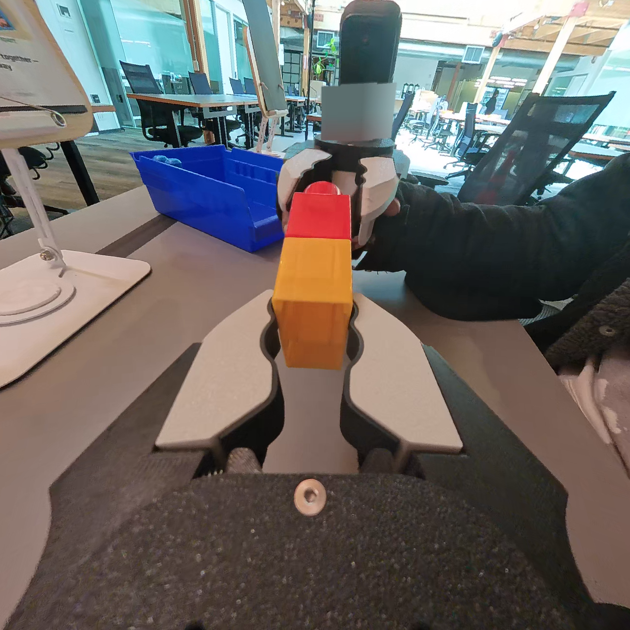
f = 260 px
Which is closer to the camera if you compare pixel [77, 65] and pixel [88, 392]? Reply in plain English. Looking at pixel [77, 65] and pixel [88, 392], the camera sits closer to pixel [88, 392].
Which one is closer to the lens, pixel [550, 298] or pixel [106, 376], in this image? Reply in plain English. In this photo, of pixel [550, 298] and pixel [106, 376], the one closer to the camera is pixel [106, 376].
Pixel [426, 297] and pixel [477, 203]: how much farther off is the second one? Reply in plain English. Along the viewing axis, pixel [477, 203] lies beyond pixel [426, 297] by 751 mm.
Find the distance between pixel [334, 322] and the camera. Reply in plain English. Pixel [334, 322] appears at a camera distance of 112 mm.
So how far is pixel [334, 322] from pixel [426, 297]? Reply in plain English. distance from pixel [334, 322] to pixel [426, 297] is roughly 284 mm
